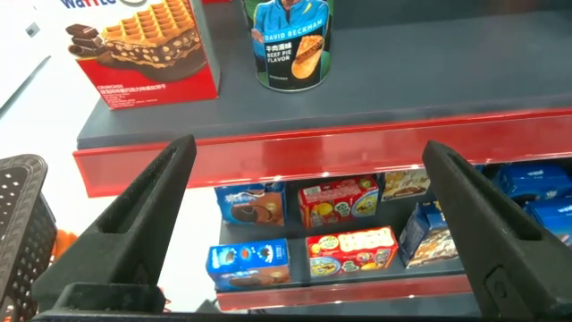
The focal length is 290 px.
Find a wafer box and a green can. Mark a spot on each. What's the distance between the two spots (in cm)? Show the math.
Wafer box: at (144, 45), depth: about 20.0 cm
Green can: at (288, 45), depth: about 21.1 cm
Gap in the image plane: about 9.9 cm
Depth gap = 21.1 - 20.0 = 1.1 cm
Total distance = sqrt(gap in the image plane^2 + depth gap^2) = sqrt(9.9^2 + 1.1^2) = 10.0 cm
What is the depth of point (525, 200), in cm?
50.6
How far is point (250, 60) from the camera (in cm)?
27.7
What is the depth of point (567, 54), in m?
0.26
